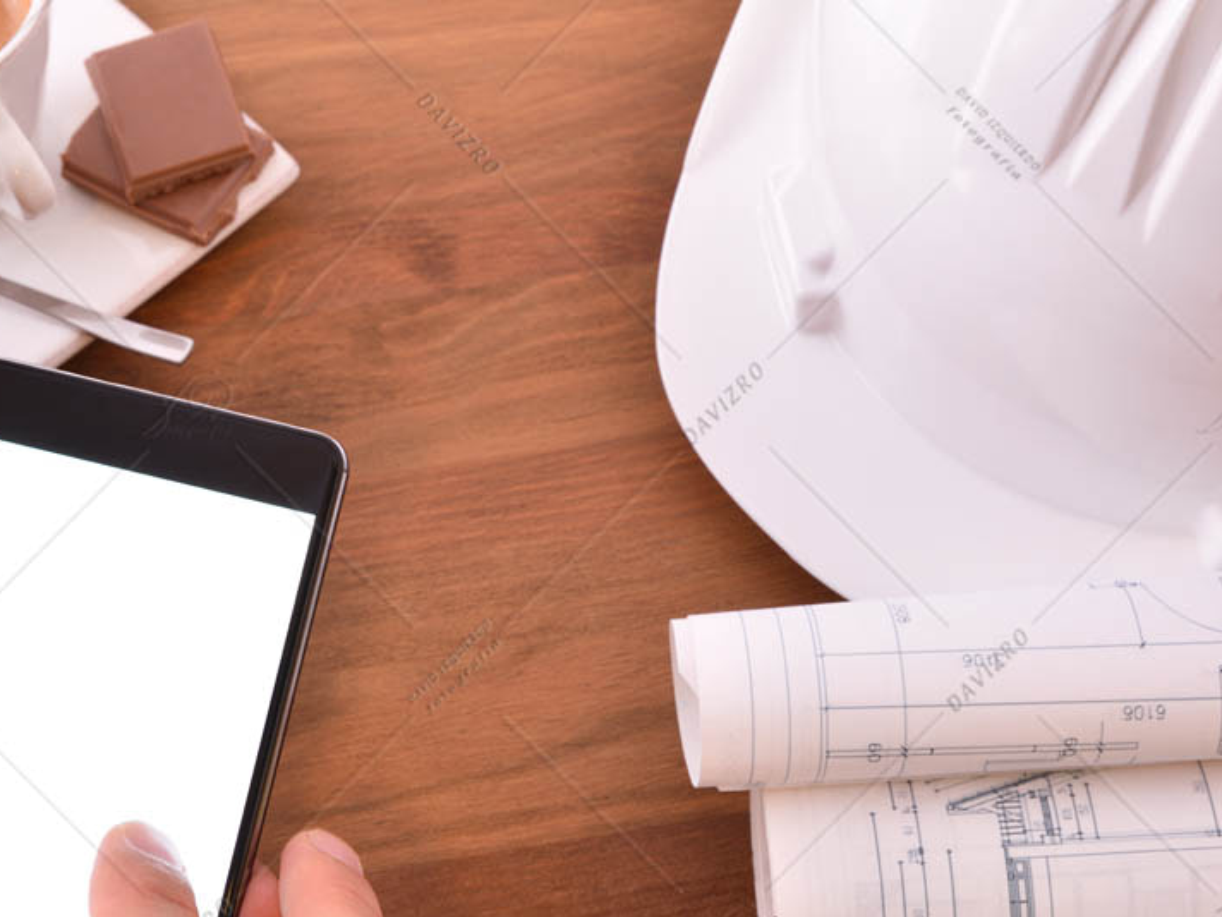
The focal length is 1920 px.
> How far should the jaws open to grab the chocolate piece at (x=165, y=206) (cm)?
Approx. 3.0 cm
